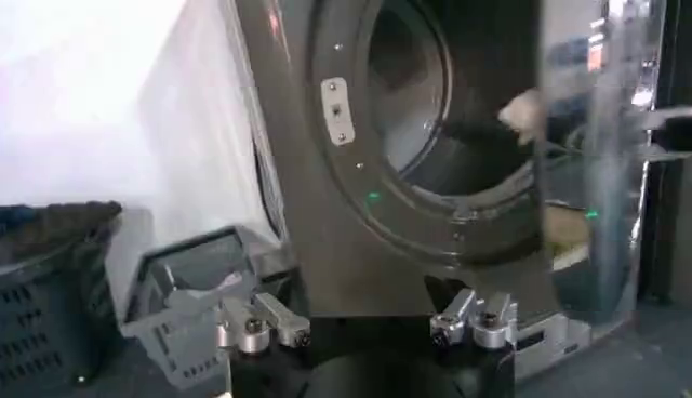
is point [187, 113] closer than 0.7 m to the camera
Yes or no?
no
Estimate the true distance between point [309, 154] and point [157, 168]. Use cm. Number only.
67.4
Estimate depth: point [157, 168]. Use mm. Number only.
945
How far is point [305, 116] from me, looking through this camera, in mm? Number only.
436
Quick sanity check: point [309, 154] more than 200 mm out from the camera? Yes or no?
yes
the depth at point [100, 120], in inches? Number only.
34.2
